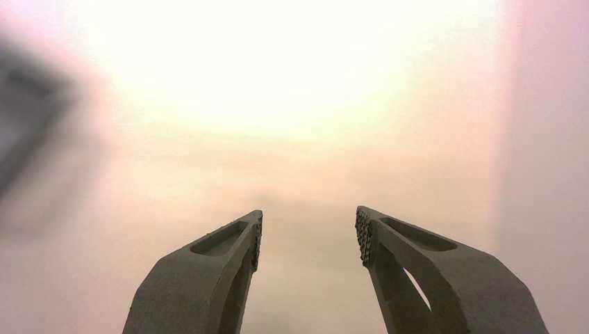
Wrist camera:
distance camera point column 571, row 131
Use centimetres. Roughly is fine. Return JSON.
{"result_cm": 37}
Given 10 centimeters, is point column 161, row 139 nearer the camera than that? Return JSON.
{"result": false}
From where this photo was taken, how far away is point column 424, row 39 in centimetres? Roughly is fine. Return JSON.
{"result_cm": 36}
